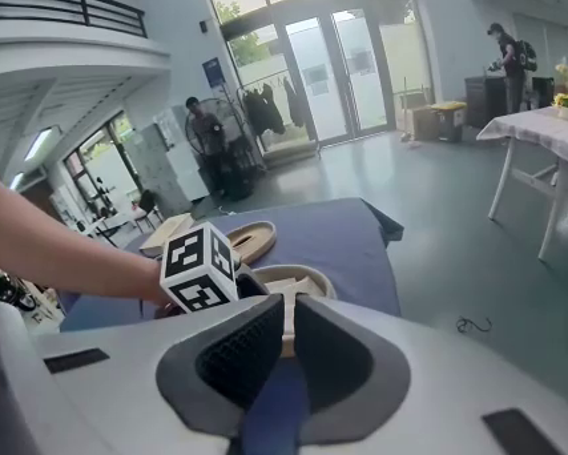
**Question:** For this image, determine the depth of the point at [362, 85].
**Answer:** 2951mm

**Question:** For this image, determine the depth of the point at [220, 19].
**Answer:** 2274mm

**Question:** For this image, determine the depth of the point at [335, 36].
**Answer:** 2456mm

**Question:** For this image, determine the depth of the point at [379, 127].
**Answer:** 3384mm

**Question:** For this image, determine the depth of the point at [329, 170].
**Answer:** 2819mm

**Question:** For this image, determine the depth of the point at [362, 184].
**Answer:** 2242mm

